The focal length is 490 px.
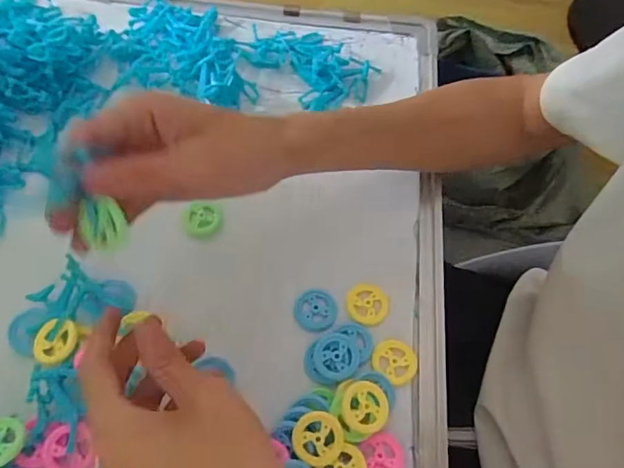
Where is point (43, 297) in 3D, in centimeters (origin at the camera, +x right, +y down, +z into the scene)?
(-18.0, 4.3, 32.5)

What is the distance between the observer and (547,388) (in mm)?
369

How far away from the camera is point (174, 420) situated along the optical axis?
0.215 m

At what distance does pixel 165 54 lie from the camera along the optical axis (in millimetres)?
435

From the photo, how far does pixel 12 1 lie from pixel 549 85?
471 millimetres

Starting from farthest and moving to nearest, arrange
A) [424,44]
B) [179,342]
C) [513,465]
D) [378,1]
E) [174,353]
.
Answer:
[378,1], [424,44], [513,465], [179,342], [174,353]

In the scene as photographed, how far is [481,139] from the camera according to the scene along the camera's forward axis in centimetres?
36.8

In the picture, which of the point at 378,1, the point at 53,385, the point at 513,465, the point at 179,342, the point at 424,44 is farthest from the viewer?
the point at 378,1

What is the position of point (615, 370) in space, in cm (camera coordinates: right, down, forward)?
(20.3, 9.1, 32.6)

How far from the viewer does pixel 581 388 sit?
34.6 cm

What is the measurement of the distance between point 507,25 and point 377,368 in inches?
53.70

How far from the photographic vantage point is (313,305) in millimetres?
341

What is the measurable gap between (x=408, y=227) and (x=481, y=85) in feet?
0.404

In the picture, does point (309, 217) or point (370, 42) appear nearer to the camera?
point (309, 217)

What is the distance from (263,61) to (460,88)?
0.589 feet

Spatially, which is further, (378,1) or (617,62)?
(378,1)

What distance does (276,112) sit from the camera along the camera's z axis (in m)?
0.434

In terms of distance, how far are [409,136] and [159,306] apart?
0.216 m

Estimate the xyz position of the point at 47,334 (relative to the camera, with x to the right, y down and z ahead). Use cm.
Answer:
(-17.2, 6.5, 31.7)

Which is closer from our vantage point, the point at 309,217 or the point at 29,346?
the point at 29,346

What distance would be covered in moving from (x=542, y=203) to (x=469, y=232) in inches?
5.32

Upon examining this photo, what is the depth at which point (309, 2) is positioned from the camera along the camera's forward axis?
4.425 ft

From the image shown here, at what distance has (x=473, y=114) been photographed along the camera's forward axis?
0.357m
